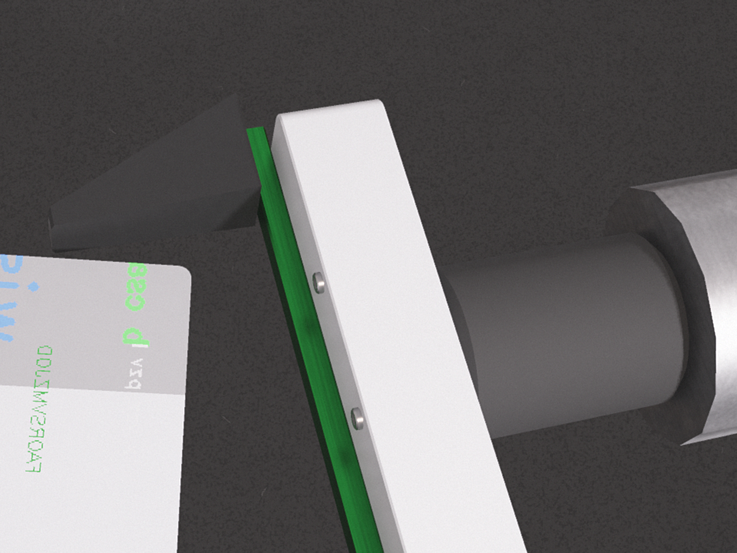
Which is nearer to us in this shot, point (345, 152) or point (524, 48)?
point (345, 152)
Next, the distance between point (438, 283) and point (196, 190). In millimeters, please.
63 mm
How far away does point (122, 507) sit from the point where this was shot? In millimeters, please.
350 mm
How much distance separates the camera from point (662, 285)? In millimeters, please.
372 mm
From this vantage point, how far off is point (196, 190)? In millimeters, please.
380 mm
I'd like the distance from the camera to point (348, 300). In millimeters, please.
358 mm
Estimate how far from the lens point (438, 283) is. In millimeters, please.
363 mm
